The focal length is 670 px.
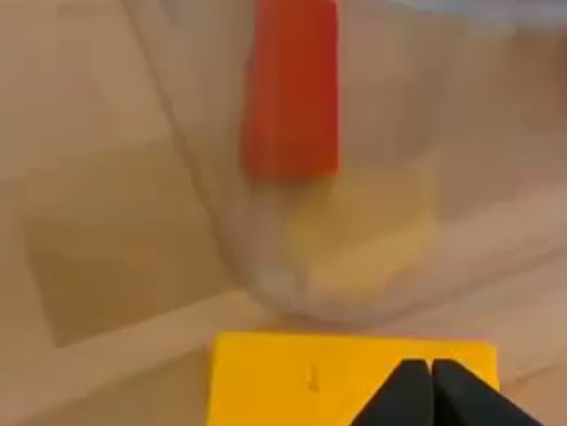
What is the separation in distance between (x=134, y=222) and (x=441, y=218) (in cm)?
7.8

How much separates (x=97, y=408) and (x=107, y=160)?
2.47 inches

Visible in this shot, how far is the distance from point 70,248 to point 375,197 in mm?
76

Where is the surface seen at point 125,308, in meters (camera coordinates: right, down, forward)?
(-0.035, 0.022, 0.153)

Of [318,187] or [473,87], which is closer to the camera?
[318,187]

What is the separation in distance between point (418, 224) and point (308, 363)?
2.13 inches

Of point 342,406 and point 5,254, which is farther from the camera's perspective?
point 5,254

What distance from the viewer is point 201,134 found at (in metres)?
0.179

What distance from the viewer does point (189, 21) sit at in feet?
0.658

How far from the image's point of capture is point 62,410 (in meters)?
0.140

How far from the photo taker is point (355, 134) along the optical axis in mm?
185

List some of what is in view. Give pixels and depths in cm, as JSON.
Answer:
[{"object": "yellow block", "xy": [310, 400], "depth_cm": 13.2}]

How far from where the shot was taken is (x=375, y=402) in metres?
0.084

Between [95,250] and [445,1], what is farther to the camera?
[445,1]

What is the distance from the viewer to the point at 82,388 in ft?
0.467

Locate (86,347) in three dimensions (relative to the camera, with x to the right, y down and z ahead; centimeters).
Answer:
(-4.2, 2.9, 14.7)

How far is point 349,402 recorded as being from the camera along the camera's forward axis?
132 mm

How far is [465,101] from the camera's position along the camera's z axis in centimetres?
19.7
